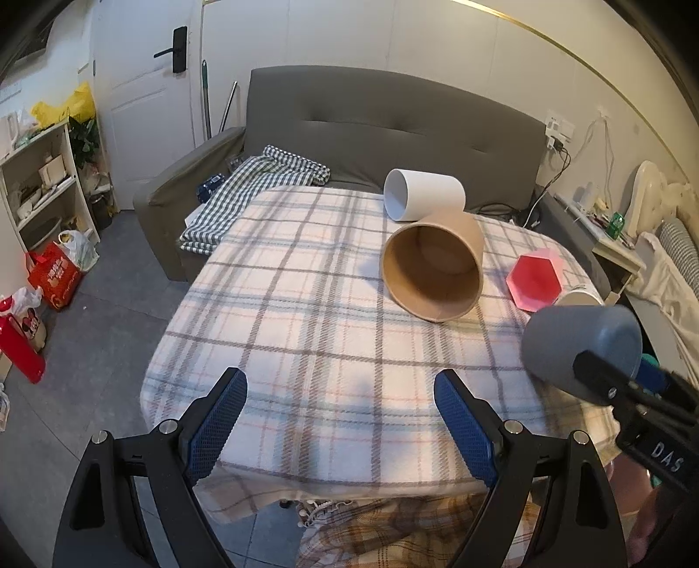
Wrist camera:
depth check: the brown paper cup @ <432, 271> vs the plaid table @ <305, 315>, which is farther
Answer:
brown paper cup
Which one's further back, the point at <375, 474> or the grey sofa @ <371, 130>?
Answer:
grey sofa @ <371, 130>
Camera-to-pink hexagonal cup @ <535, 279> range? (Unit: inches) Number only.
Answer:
9.4
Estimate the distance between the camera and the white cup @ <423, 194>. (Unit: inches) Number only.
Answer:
12.1
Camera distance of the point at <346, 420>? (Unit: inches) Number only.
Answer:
6.4
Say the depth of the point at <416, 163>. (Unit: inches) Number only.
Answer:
33.2
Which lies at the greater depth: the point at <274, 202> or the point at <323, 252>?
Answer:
point at <274, 202>
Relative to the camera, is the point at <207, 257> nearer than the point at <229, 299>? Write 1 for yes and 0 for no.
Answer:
0
